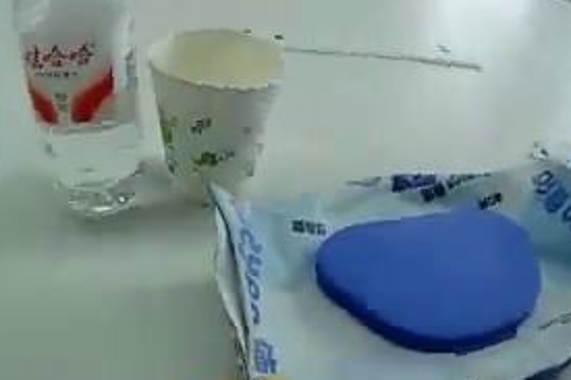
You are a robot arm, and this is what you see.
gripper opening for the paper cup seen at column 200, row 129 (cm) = 5.8
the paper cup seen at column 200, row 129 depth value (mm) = 212
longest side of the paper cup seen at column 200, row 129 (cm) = 9.2
